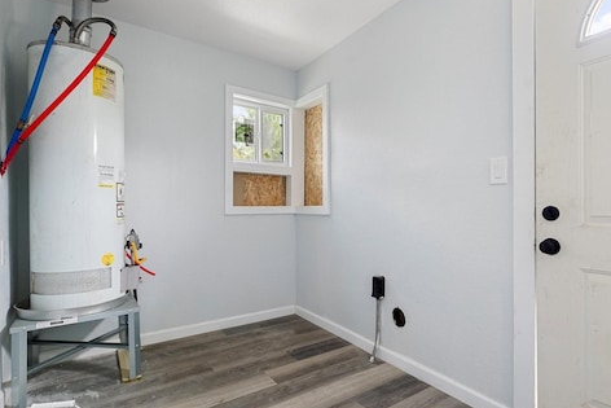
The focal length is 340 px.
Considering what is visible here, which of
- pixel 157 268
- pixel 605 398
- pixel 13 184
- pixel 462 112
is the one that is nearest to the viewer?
pixel 605 398

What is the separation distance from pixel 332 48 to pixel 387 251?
5.82 feet

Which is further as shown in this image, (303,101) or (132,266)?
(303,101)

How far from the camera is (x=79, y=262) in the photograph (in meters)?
1.97

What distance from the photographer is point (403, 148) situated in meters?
2.15

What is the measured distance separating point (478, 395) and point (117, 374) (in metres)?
2.14

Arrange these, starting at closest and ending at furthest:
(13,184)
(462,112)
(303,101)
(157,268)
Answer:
(462,112), (13,184), (157,268), (303,101)

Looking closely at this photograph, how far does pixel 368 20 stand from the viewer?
8.02ft

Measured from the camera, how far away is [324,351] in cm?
242

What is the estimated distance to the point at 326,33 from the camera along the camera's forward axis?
2.66 meters

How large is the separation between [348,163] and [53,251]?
6.27 ft

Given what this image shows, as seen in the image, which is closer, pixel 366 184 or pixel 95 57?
pixel 95 57

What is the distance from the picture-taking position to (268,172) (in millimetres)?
3308

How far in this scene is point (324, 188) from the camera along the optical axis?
295 cm

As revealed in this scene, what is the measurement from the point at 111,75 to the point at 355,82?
1576 millimetres

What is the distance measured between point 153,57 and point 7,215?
1.46 meters

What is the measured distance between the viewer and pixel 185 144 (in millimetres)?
2875

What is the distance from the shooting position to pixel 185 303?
285 centimetres

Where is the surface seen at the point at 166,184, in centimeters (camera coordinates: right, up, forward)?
(-107, 15, 280)

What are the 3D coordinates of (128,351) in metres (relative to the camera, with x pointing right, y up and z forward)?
(-1.04, -0.89, 2.14)

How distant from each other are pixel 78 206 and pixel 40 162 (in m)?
0.29

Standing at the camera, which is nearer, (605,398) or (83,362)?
(605,398)

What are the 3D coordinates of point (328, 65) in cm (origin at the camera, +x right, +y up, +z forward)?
(21, 118, 295)
